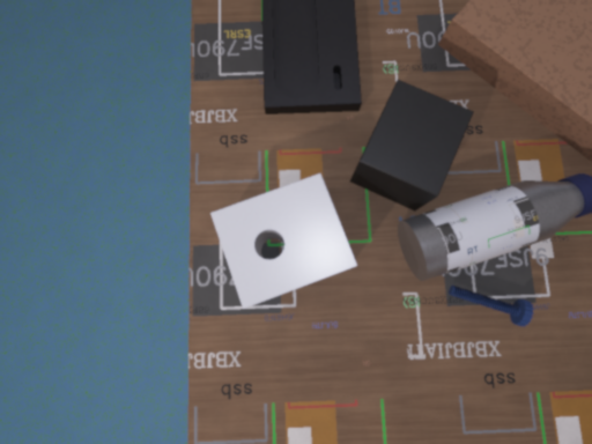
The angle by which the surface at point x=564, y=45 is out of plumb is 90°.
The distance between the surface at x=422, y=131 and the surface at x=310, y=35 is 13 cm.
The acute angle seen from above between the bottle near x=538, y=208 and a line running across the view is 18°.
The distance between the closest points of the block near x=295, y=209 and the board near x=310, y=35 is 7 cm.
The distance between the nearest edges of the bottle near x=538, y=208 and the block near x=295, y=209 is 4 cm.
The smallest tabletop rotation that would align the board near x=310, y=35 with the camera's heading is 0°.
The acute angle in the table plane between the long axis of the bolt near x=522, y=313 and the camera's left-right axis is 18°.
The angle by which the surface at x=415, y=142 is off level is 0°.
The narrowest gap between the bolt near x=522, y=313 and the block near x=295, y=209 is 8 cm.
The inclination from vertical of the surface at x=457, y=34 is 0°.
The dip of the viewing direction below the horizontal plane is 80°.
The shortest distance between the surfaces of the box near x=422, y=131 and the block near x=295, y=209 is 3 cm.
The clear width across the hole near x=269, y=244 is 2 cm.
